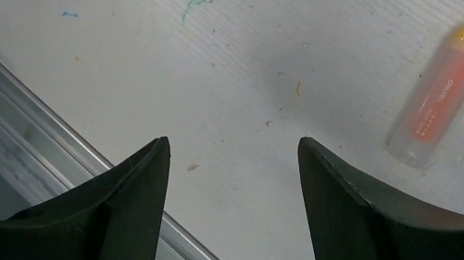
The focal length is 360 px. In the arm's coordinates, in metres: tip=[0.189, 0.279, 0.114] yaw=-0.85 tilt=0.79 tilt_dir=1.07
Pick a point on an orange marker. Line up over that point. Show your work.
Orange marker: pixel (428, 115)
Spot straight below the gripper: (284, 90)
Offset right in the picture ≈ 0.087 m
Offset up in the picture ≈ -0.007 m
Picture right, in the arm's axes = (cos(yaw), sin(yaw)) = (cos(-0.85), sin(-0.85)) = (0.660, -0.751)
Picture up, in the arm's axes = (-sin(yaw), cos(yaw)) = (0.751, 0.660)
Move = offset right × picture right + offset up × picture up = 0.087 × (0.660, -0.751) + (-0.007) × (0.751, 0.660) = (0.052, -0.070) m
Goal = tip + move = (0.189, 0.279) + (0.052, -0.070) = (0.241, 0.209) m
Distance to move = √(0.052² + (-0.070)²) = 0.087 m
Lined up to begin with (within 0.02 m)? 0.087 ≥ 0.02, so no
